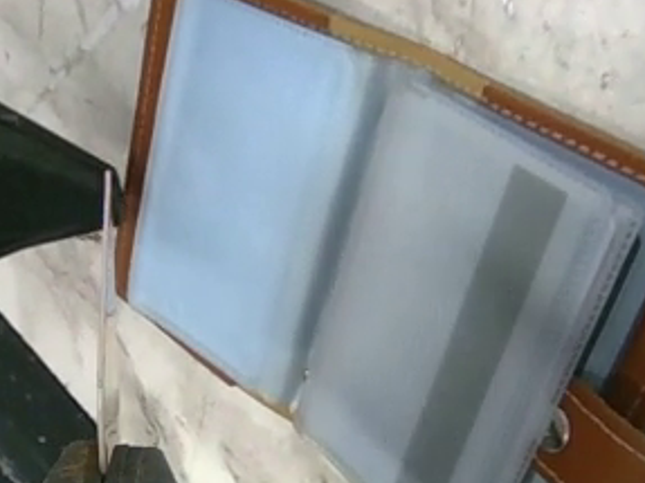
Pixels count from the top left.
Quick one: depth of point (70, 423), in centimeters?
I'd say 36.9 cm.
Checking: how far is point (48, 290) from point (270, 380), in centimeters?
approx 14.4 cm
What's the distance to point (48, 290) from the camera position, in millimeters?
About 366 mm from the camera.
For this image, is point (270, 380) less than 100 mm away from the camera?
nope
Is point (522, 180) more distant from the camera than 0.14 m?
yep
